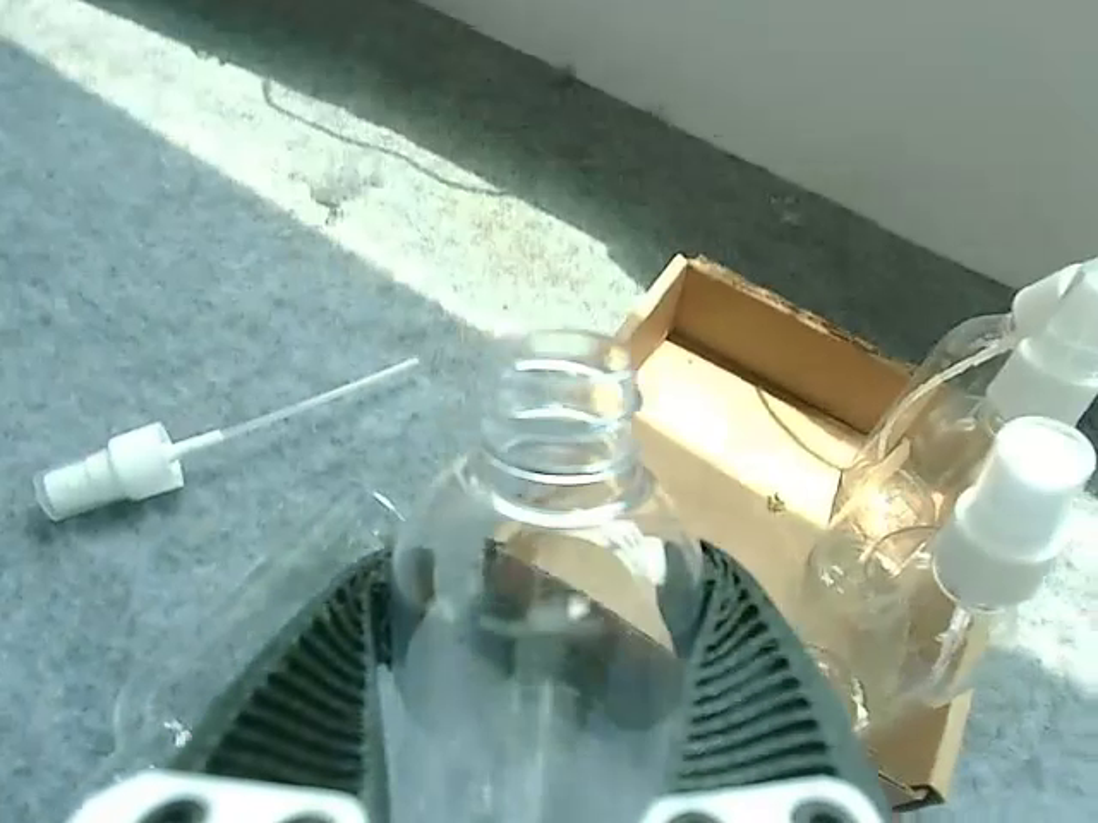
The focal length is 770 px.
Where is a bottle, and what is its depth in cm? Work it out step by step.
Position in the image: (546, 564)
Opposite edges: (393, 576), (700, 576)
Size in pixels = 700 − 393 = 307 px
Actual size ≈ 4.5 cm
Depth = focal length × actual size ÷ size in pixels = 770 × 4.5 ÷ 307 = 11.3 cm
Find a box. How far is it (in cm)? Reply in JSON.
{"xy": [764, 395], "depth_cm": 33.7}
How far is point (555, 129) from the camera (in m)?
0.427
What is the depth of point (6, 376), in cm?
28.8
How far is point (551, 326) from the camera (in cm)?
34.2
